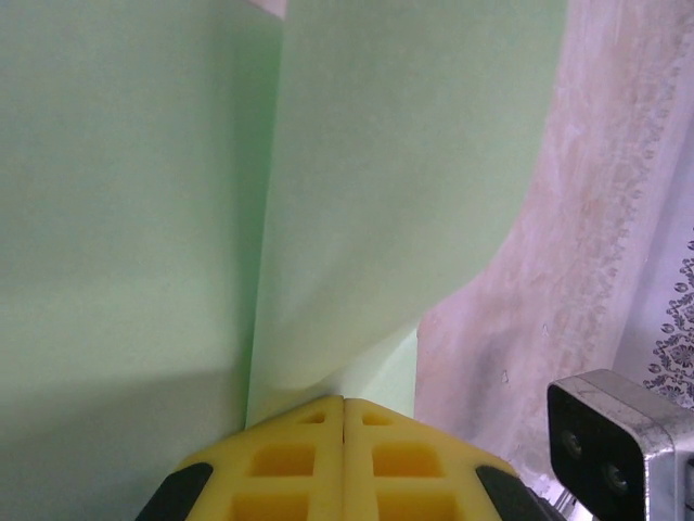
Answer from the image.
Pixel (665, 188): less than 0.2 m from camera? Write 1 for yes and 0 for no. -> 0
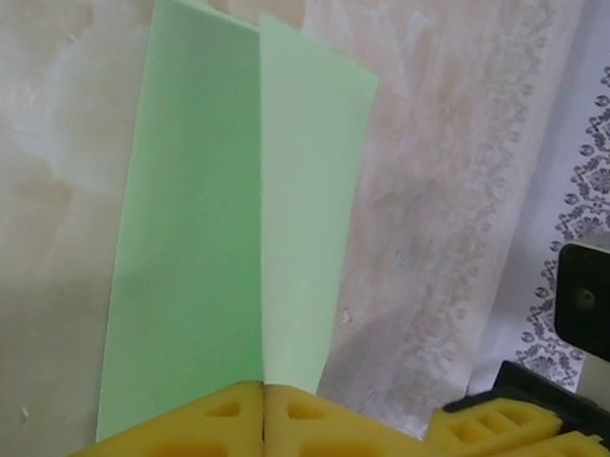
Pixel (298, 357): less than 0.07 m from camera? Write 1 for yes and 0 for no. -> 0
